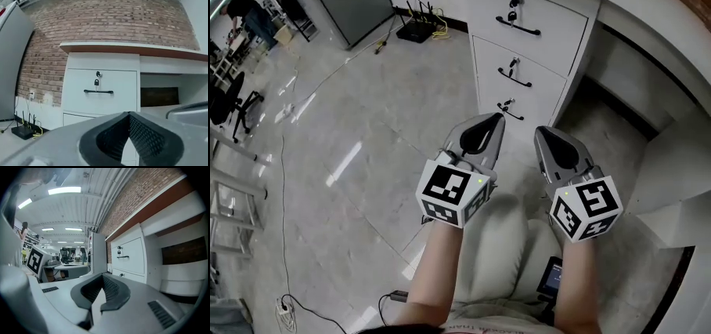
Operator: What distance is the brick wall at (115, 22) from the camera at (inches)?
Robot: 39.0 inches
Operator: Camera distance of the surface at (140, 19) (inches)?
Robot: 36.7 inches
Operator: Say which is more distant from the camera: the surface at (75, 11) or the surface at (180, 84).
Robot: the surface at (75, 11)
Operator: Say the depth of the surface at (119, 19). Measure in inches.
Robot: 38.9 inches
